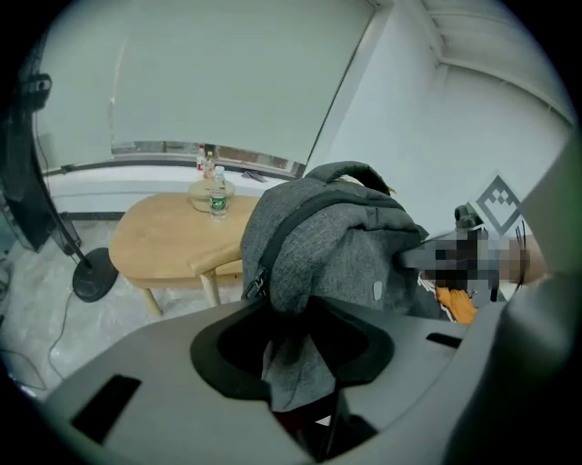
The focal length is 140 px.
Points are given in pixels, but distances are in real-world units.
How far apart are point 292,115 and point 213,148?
82.9 cm

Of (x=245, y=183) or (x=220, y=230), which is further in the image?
(x=245, y=183)

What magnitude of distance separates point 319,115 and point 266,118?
566mm

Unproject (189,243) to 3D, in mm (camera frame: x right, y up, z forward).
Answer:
(-464, -55, 540)

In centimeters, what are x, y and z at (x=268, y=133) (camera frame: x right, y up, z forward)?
(-22.2, 94.6, 115.1)

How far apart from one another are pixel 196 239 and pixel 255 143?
107.7 centimetres

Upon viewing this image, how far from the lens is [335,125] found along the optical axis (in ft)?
3.76

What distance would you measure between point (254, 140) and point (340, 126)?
0.85 metres

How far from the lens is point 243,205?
2.854 ft

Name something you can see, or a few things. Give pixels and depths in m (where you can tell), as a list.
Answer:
- pale blind (227, 82)
- bag (336, 237)
- table (174, 241): 0.520 m

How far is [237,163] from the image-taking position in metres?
1.37

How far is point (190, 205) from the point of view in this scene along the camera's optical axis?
2.322 ft

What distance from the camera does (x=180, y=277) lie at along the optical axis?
0.42 meters

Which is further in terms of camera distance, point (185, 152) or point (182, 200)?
point (185, 152)

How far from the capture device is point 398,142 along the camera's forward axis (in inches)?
47.22

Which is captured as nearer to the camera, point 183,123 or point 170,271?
point 170,271

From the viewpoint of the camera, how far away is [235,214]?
78.2 centimetres

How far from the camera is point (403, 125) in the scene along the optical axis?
3.576 feet
